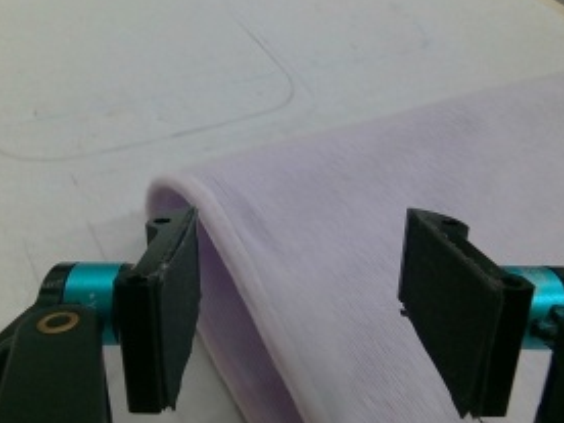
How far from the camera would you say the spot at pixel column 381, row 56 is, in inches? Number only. 10.8
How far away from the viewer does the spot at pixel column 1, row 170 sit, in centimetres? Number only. 14.7
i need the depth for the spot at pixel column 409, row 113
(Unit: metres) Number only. 0.224
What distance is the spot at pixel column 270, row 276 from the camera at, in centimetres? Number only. 12.8
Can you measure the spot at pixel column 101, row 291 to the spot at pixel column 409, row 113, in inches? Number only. 7.4
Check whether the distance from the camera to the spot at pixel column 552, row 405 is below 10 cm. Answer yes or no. Yes
